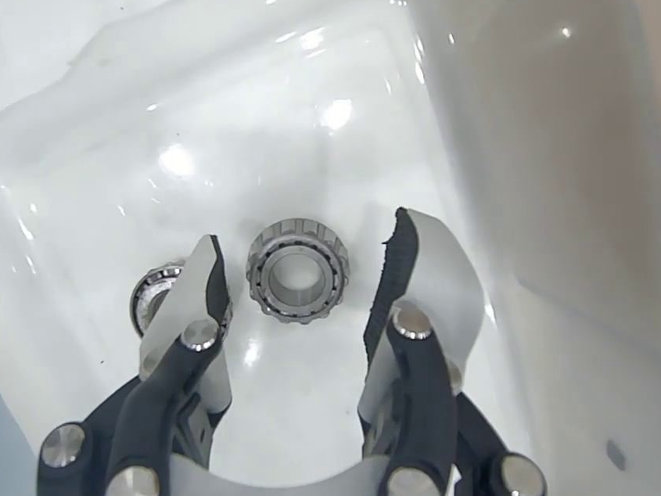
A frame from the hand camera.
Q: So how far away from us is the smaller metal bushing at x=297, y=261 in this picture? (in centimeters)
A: 13.5 cm.
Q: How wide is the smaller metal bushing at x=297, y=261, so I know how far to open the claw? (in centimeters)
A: 3.6 cm.
